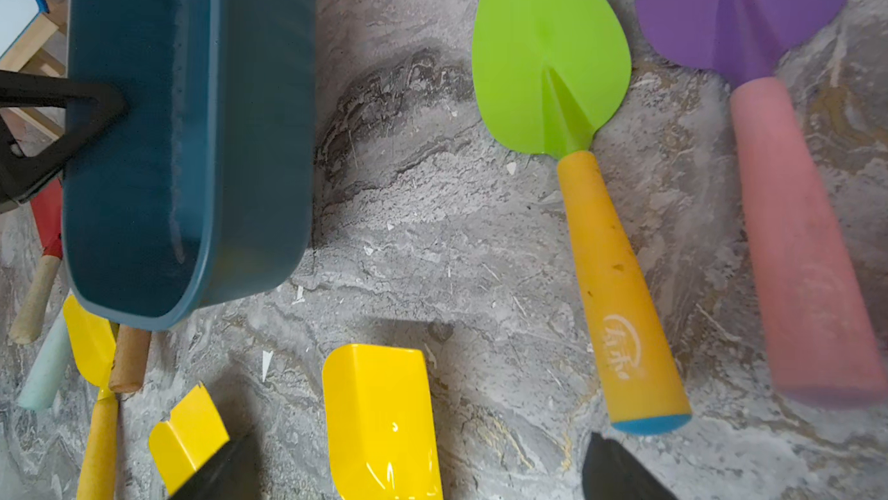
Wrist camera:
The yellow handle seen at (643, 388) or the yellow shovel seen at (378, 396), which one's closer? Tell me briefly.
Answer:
The yellow handle, by the look of it.
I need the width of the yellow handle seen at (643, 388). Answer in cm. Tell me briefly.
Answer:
About 2.3 cm across.
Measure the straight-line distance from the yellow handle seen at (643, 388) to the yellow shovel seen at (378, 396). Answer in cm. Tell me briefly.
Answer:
I'd say 13.1 cm.
